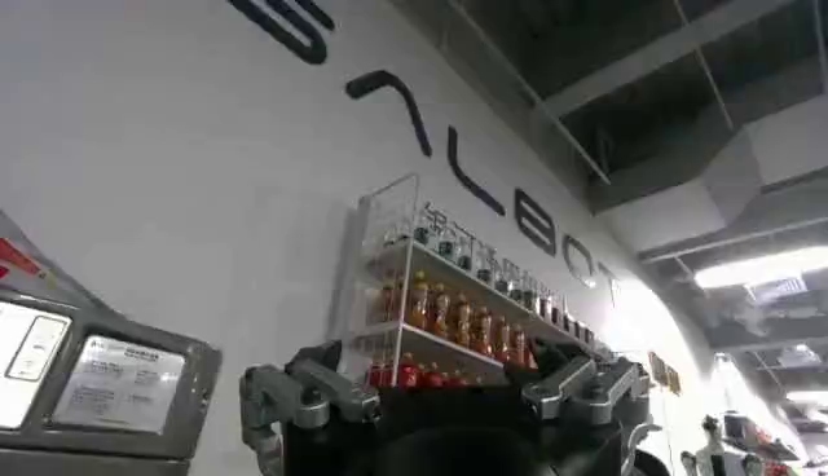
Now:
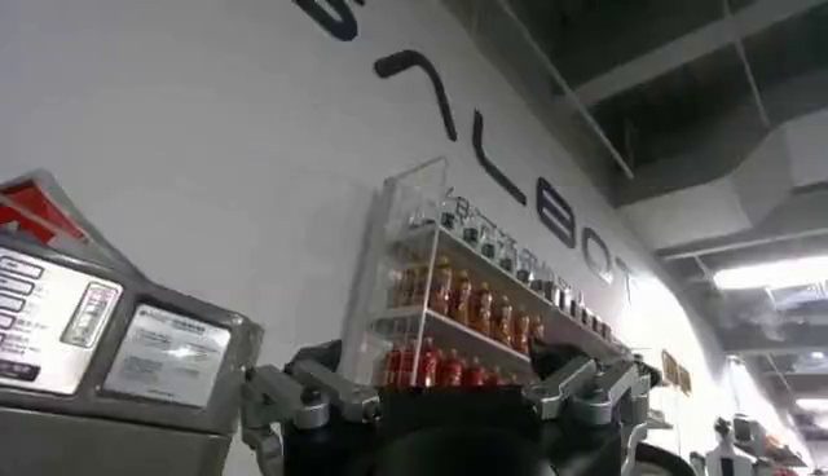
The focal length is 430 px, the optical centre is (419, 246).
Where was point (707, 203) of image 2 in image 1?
[682, 205]
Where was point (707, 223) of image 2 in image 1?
[683, 224]
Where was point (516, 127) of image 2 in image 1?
[491, 140]
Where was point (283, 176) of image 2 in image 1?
[256, 200]
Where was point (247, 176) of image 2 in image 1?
[219, 202]
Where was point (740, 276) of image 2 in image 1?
[720, 274]
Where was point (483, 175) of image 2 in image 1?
[460, 188]
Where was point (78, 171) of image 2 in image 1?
[43, 205]
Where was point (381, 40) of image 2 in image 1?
[351, 63]
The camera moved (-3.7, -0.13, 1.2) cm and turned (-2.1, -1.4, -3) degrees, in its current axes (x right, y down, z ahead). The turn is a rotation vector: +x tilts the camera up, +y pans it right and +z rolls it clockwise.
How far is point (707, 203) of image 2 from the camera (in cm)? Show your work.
Match in image 1: (682, 205)
Lens distortion: small
Corrected for the turn = (682, 205) rotated by (2.1, 1.4, 3) degrees = (700, 203)
Parallax in x = 700 - 707 = -7 px, too small to triangulate
Depth by eye ≈ 253.0 cm
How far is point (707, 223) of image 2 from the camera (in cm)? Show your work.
Match in image 1: (683, 224)
Lens distortion: small
Corrected for the turn = (683, 224) rotated by (2.1, 1.4, 3) degrees = (699, 222)
Parallax in x = 699 - 707 = -8 px, too small to triangulate
Depth by eye ≈ 265.8 cm
